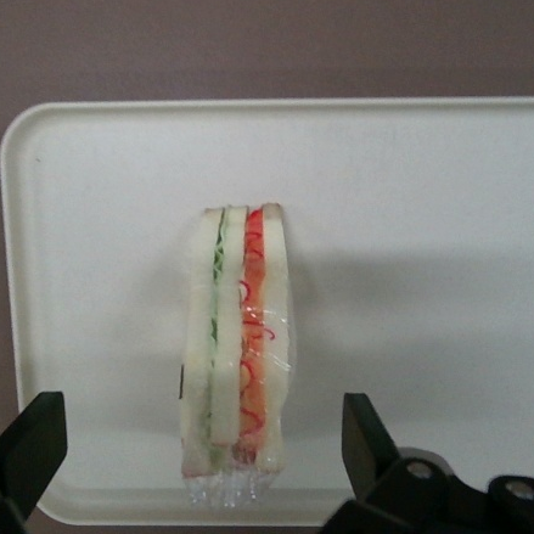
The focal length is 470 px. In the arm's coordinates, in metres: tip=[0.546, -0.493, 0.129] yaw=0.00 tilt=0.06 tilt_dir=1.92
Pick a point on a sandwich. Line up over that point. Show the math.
Sandwich: pixel (236, 352)
Spot straight below the gripper: (216, 357)
Error right in the image ~ 0.009 m
Error up in the image ~ 0.001 m
Image right, in the arm's axes = (cos(yaw), sin(yaw)) = (cos(0.00), sin(0.00)) = (1.000, 0.000)
Image up, in the arm's axes = (-sin(yaw), cos(yaw)) = (0.000, 1.000)
Move = error right * image right + error up * image up = 0.009 * (1.000, 0.000) + 0.001 * (0.000, 1.000) = (0.009, 0.001) m
Goal = tip + move = (0.546, -0.493) + (0.009, 0.001) = (0.555, -0.492) m
Length of the move = sqrt(0.009**2 + 0.001**2) = 0.009 m
Lined up before the move (within 0.02 m)? 0.009 < 0.02, so yes
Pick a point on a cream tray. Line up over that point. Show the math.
Cream tray: pixel (434, 267)
Spot straight below the gripper: (216, 357)
Error right in the image ~ 0.126 m
Error up in the image ~ 0.027 m
Image right, in the arm's axes = (cos(yaw), sin(yaw)) = (cos(0.00), sin(0.00)) = (1.000, 0.000)
Image up, in the arm's axes = (-sin(yaw), cos(yaw)) = (0.000, 1.000)
Move = error right * image right + error up * image up = 0.126 * (1.000, 0.000) + 0.027 * (0.000, 1.000) = (0.126, 0.027) m
Goal = tip + move = (0.546, -0.493) + (0.126, 0.027) = (0.672, -0.466) m
Length of the move = sqrt(0.126**2 + 0.027**2) = 0.129 m
Lined up before the move (within 0.02 m)? 0.129 >= 0.02, so no
